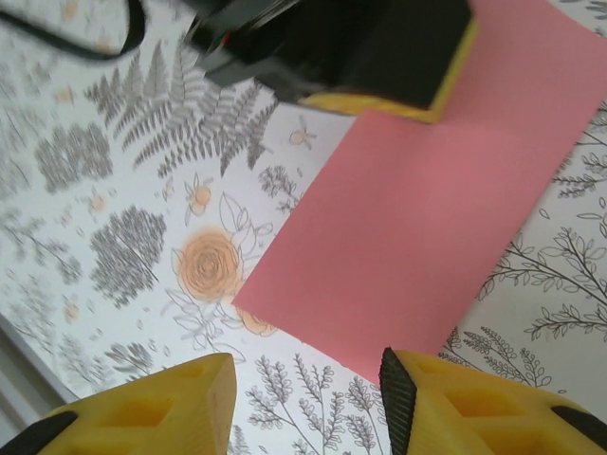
Along the camera's viewing axis, the spot at (58,401) is 228 mm out.
The z-distance from the camera to the spot at (266,365) is 195 mm.
By my estimate, the spot at (68,342) is 233 mm from the camera.
The actual distance between the spot at (48,294) and the spot at (461,167) is close to 266 mm.
From the viewpoint of this photo, the spot at (394,34) is 109 mm away.
